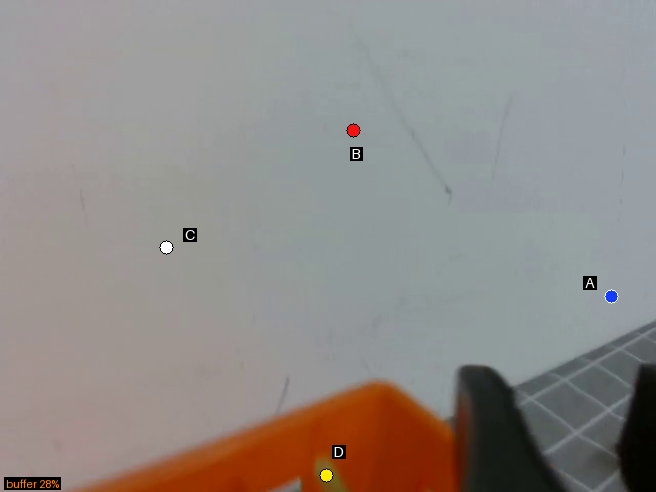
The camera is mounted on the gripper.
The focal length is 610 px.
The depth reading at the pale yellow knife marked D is 25.8cm.
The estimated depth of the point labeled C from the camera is 29.2cm.
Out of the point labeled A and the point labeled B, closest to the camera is the point labeled B.
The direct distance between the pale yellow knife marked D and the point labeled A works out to 43.0cm.
